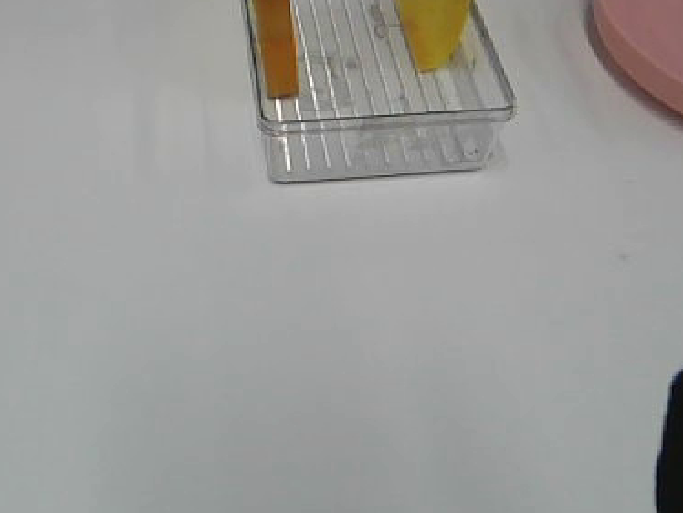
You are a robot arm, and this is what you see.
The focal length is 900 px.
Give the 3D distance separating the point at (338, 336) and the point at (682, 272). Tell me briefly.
Approximately 17.4cm.
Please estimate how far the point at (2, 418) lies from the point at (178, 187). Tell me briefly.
Just about 14.8cm.
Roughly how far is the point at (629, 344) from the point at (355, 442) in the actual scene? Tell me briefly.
13.8cm
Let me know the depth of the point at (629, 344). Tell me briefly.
I'd estimate 42.6cm.
